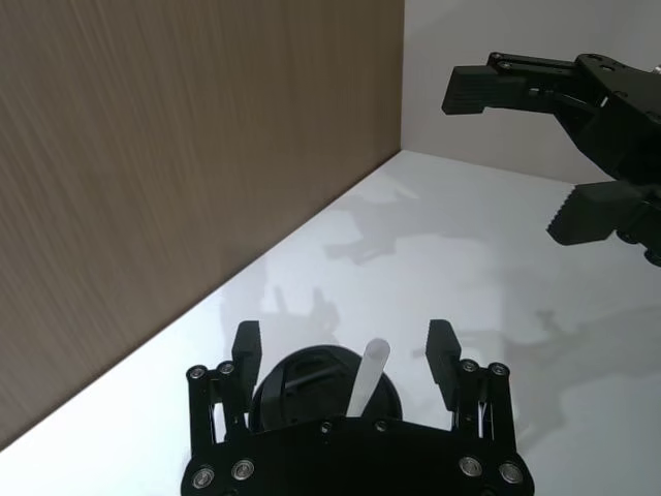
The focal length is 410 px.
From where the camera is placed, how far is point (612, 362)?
365 millimetres

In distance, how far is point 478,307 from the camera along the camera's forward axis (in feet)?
1.411

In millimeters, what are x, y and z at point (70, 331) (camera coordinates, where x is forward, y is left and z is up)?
(347, 223, -70)

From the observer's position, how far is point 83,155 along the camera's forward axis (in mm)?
311

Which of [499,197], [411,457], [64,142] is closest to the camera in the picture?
[411,457]

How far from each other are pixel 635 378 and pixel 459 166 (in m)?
0.427

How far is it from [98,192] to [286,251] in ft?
0.811

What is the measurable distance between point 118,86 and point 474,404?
332 mm

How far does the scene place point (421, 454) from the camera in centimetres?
12.8

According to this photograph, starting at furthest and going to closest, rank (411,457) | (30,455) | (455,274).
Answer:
1. (455,274)
2. (30,455)
3. (411,457)

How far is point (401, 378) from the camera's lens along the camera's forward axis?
1.209 feet

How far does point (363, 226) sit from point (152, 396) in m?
0.334

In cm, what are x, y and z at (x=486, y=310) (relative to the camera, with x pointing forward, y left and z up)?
(42.7, -16.6, -6.4)

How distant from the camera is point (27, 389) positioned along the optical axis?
1.086ft

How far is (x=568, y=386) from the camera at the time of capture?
0.348 metres

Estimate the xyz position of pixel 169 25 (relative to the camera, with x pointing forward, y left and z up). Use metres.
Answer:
(0.332, 0.132, 0.185)

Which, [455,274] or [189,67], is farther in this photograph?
[455,274]

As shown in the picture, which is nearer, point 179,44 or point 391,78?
point 179,44

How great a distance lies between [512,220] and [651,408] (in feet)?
0.931

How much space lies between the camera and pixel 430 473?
0.402 ft

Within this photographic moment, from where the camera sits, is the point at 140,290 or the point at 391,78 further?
the point at 391,78

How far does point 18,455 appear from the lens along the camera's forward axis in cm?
32.7

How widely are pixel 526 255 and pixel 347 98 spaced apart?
1.039 ft
